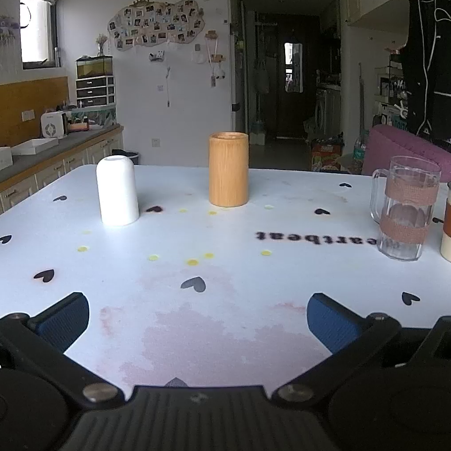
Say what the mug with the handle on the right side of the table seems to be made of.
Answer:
It seems to be made of clear glass or clear plastic.
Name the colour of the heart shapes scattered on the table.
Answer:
Black or dark grey
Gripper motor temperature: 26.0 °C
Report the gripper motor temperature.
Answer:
The gripper motor temperature is 26.0 °C.
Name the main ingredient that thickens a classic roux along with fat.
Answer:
Flour
What's the biggest dimension of the white cup seen at 117,190 in inches?
Answer:
4.3
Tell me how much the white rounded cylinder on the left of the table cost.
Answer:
Can't tell from the photo
